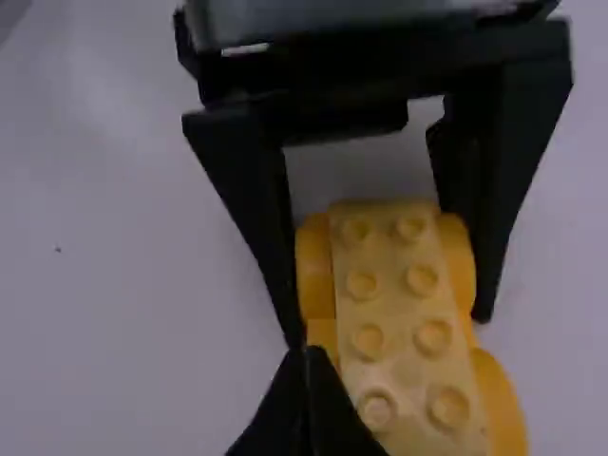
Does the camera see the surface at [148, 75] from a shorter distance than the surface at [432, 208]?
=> no
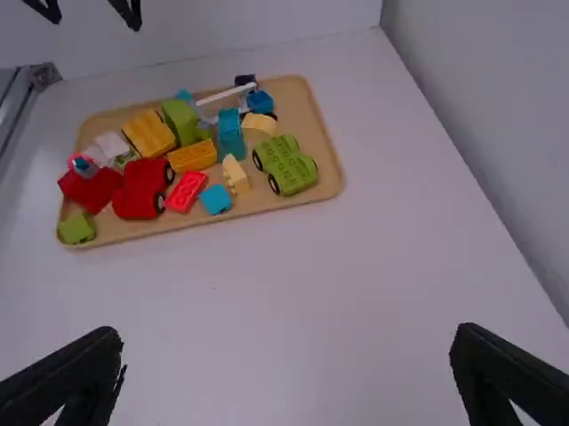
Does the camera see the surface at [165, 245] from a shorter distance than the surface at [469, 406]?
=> no
